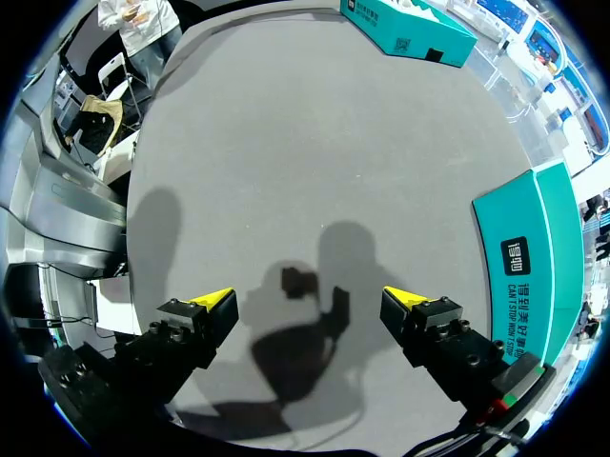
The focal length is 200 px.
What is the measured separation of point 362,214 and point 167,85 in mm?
582

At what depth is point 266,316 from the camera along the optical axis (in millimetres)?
234

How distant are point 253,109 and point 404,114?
0.27 metres

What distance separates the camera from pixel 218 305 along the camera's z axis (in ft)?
0.27

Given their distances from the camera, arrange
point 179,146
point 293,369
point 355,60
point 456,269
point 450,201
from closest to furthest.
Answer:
point 293,369 → point 456,269 → point 450,201 → point 179,146 → point 355,60

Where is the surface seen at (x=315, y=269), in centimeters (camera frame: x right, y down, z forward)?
(0.8, 6.4, 24.8)

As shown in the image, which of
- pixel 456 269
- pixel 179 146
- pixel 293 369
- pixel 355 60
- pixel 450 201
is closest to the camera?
pixel 293 369

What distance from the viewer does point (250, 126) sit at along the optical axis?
0.30m

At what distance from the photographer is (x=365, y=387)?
8.08 inches

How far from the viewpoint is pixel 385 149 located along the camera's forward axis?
0.935ft

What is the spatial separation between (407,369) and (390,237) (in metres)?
0.20

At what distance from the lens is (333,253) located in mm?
252

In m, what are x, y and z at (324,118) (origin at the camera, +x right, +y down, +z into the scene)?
(0.024, -0.164, 0.300)

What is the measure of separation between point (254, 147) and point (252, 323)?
25.4 cm

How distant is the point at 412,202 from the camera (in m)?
0.27

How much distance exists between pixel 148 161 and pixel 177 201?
14.1cm

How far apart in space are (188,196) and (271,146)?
0.499 ft

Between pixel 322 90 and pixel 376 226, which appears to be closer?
pixel 376 226

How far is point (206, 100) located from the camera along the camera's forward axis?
0.32 m

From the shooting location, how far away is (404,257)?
0.814 feet

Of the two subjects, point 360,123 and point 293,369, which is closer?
point 293,369

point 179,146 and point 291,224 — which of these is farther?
point 179,146

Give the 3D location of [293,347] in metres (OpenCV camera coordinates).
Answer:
(-0.021, 0.168, 0.224)
